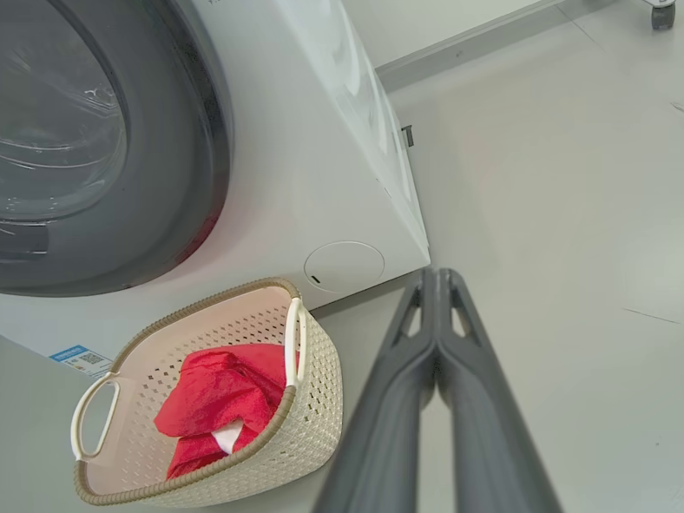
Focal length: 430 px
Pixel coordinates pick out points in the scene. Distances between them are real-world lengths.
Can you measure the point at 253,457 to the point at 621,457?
0.344 meters.
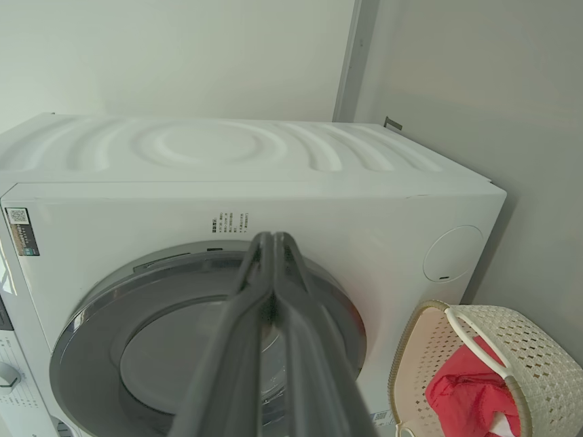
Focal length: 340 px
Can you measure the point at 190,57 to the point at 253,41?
0.151 meters.
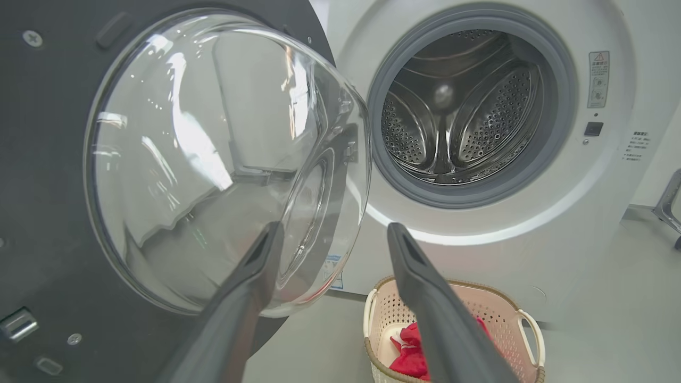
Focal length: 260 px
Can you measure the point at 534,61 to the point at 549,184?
0.201 meters.
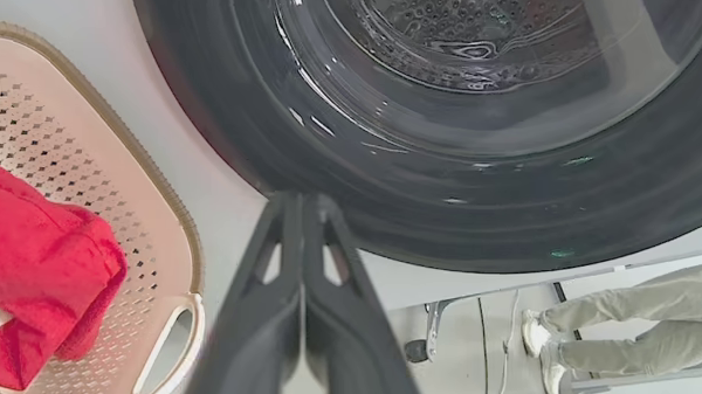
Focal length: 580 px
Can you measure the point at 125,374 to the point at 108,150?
0.172 meters.
